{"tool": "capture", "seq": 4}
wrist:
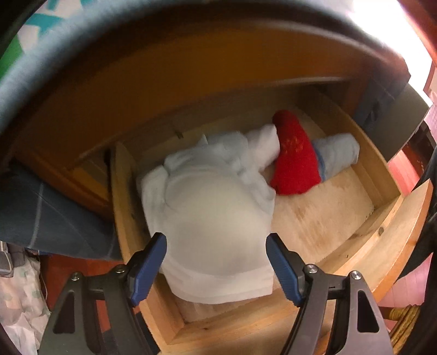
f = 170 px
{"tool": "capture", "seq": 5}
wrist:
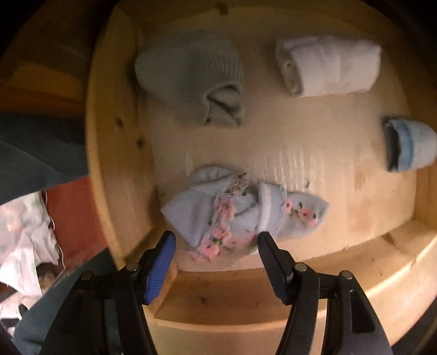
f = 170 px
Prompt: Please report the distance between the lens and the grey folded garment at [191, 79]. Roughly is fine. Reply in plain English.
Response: About 9 cm.

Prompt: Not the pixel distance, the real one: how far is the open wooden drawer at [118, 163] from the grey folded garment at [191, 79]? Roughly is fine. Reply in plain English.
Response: My estimate is 7 cm.

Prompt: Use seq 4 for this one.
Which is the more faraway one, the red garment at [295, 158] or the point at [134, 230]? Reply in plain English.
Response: The red garment at [295, 158] is deeper.

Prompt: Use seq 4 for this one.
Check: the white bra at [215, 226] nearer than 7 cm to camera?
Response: No.

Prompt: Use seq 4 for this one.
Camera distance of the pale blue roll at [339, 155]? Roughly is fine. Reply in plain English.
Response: Approximately 20 cm.

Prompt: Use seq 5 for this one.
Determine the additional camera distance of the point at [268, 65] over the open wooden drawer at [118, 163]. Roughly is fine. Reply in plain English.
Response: I'd say 2 cm.

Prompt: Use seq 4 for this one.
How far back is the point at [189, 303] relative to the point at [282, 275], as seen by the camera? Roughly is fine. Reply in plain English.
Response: The point at [189, 303] sits 10 cm further back.

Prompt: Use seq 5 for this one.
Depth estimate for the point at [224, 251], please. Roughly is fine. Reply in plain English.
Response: 12 cm, roughly.

